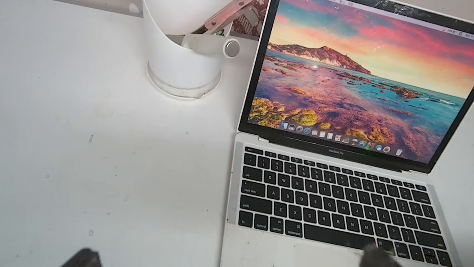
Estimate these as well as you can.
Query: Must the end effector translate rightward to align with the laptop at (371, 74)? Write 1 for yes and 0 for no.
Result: 1
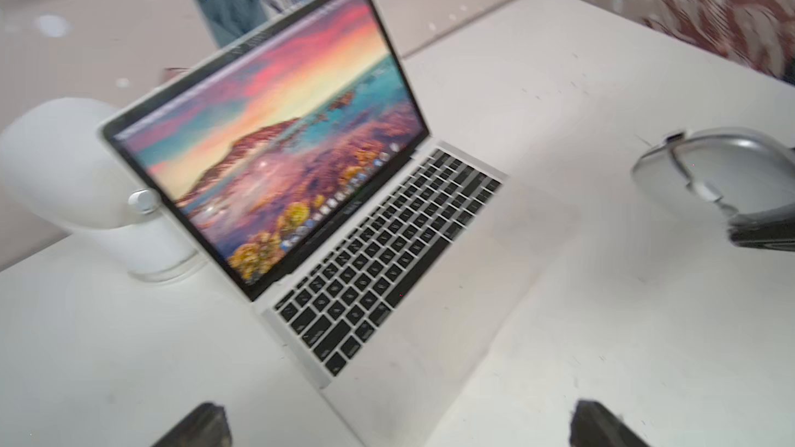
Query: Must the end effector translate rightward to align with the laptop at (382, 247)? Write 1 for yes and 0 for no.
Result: 0
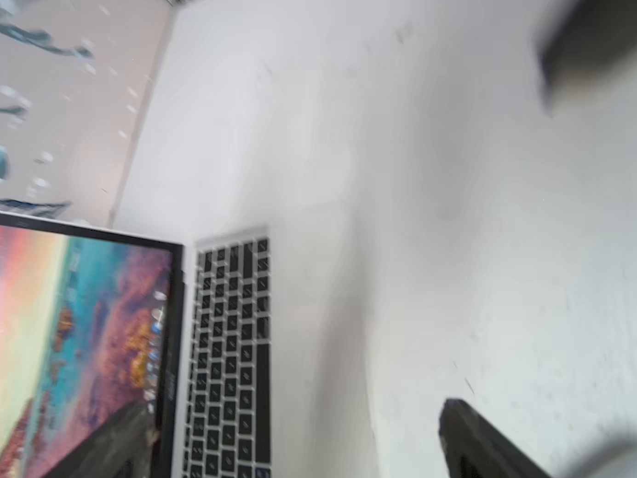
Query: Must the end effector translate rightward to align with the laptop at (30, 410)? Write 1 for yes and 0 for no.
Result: 0
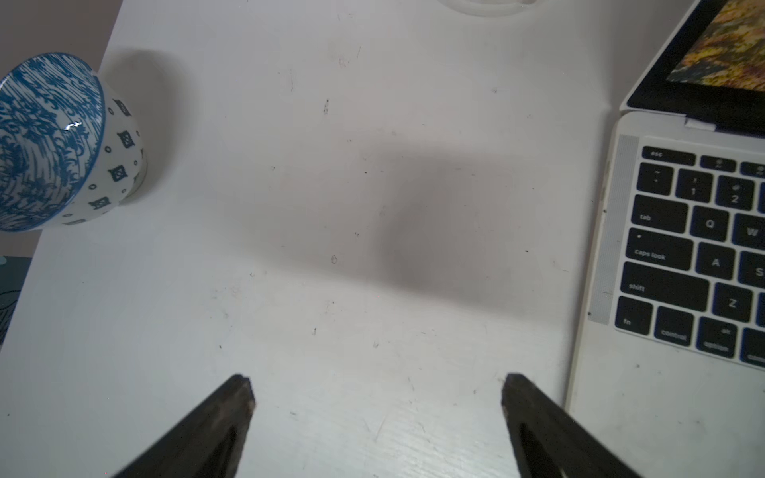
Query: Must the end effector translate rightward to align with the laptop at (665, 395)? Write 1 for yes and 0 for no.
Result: 1
